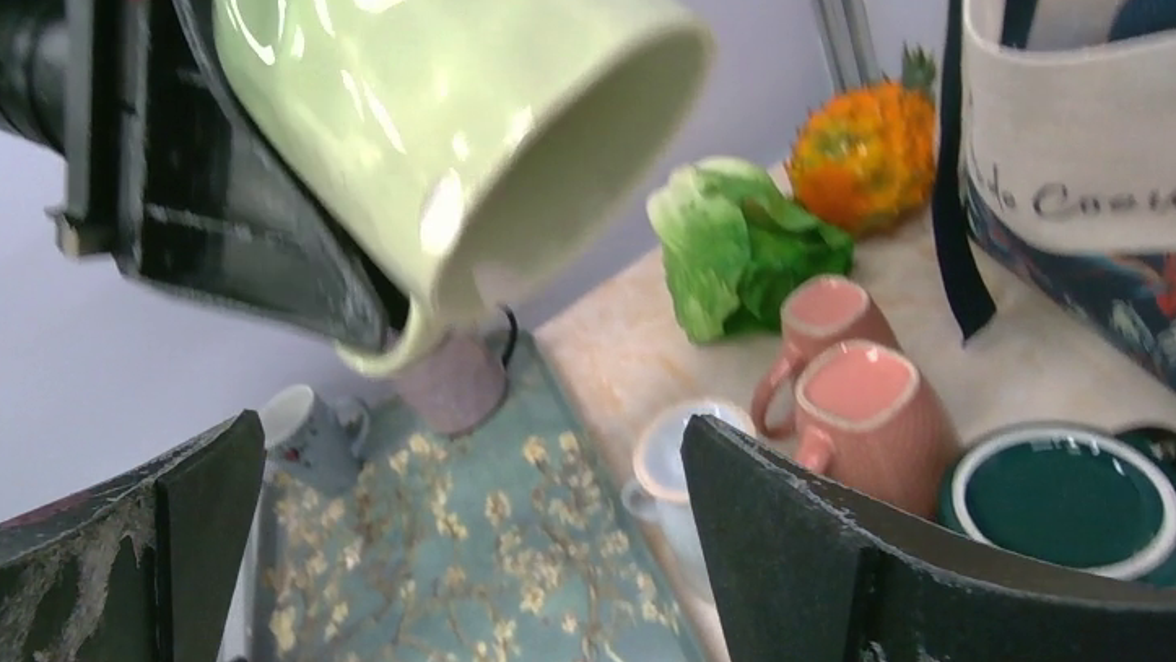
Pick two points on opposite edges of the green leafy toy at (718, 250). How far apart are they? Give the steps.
True size ≈ 12.3 cm
Opposite edges: (663, 266), (822, 223)
Size in pixels = √((822 - 663)² + (266 - 223)²) = 165 px
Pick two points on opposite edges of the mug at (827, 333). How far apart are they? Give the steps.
True size ≈ 8.3 cm
Opposite edges: (753, 394), (870, 299)
Size in pixels = √((870 - 753)² + (394 - 299)²) = 151 px
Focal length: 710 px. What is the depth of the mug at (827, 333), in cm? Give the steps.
Depth = focal length · true size / size in pixels = 710 · 8.3 / 151 = 39.0 cm
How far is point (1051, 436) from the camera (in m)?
0.287
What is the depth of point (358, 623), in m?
0.514
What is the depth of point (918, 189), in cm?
47.8
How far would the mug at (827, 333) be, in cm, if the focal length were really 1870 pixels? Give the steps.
Depth = focal length · true size / size in pixels = 1870 · 8.3 / 151 = 102.8 cm
